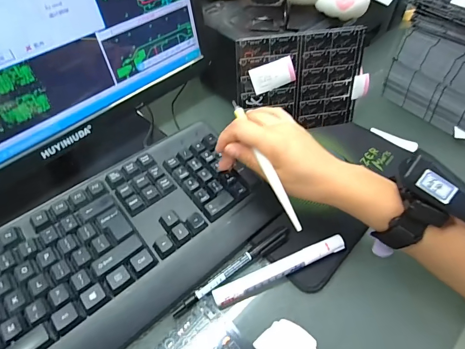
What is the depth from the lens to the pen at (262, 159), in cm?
31.6
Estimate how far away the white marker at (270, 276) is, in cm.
33.1
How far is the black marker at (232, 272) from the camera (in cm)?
33.2
